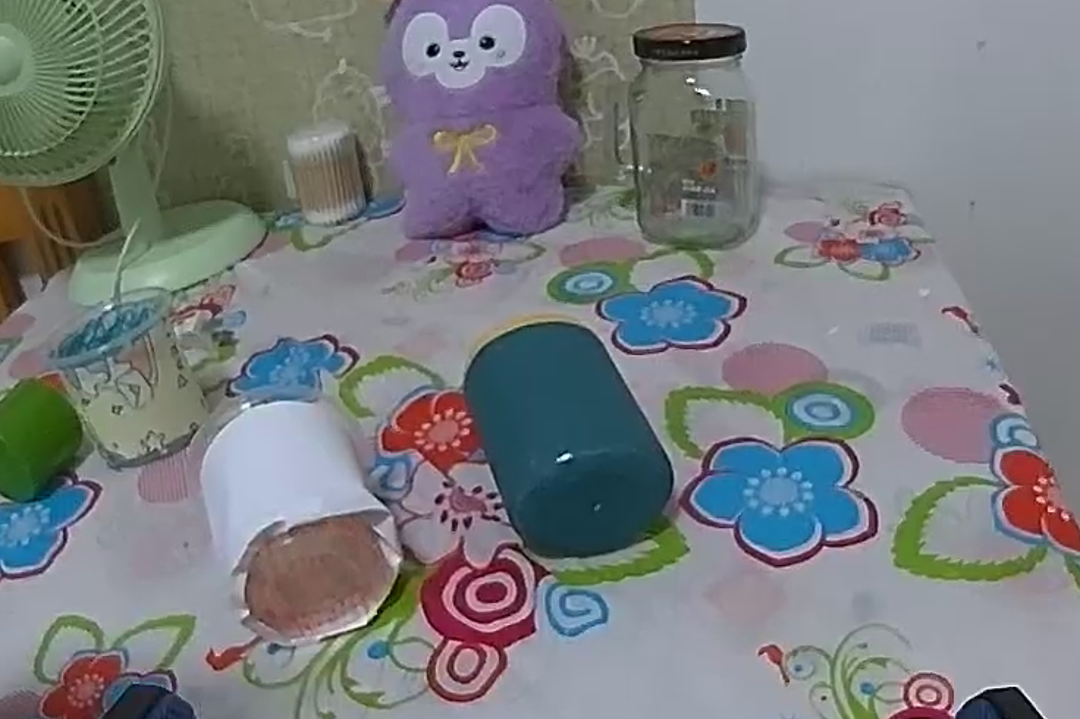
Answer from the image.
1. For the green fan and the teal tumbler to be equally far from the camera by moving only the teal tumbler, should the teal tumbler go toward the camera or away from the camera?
Away from the camera.
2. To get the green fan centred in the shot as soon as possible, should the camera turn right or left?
Left.
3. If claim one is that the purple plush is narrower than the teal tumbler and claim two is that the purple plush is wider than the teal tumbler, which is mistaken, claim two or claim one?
Claim one.
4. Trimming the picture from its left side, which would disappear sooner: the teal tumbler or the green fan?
The green fan.
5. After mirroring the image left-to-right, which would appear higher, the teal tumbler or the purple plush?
The purple plush.
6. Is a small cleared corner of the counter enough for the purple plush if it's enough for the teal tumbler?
No.
